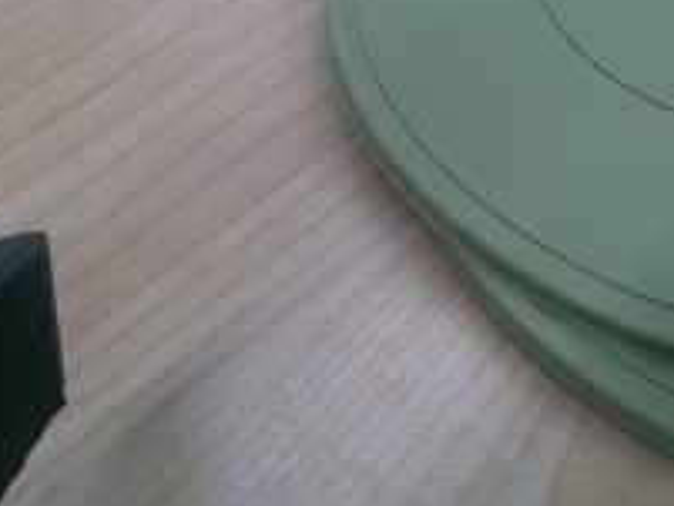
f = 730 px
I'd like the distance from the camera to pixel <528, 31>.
It's 12.3 centimetres away.
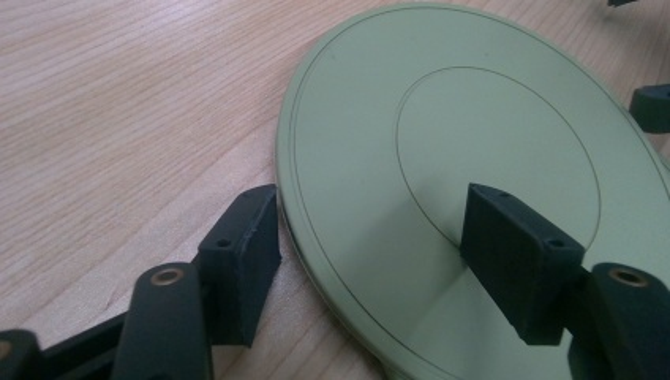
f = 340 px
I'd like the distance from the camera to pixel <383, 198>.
It's 9.6 centimetres away.
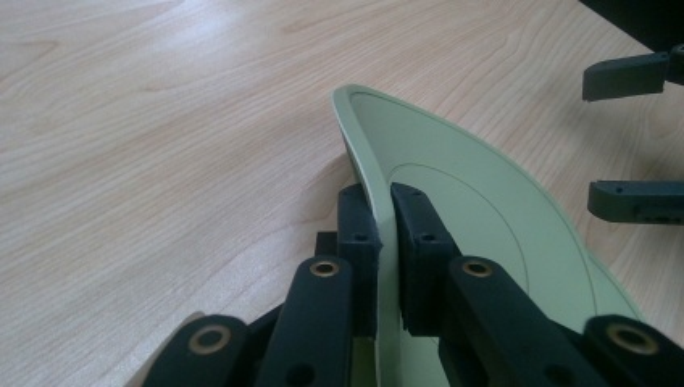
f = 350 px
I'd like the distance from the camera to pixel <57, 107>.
It's 16.1 centimetres away.
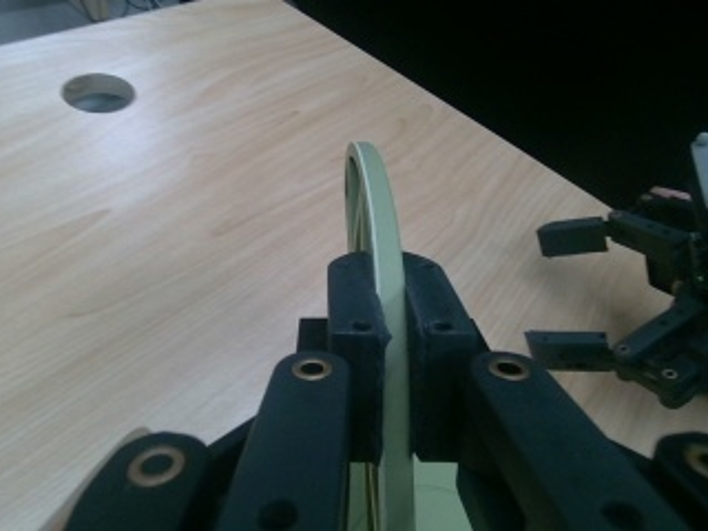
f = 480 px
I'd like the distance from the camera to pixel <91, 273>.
It's 25.1 centimetres away.
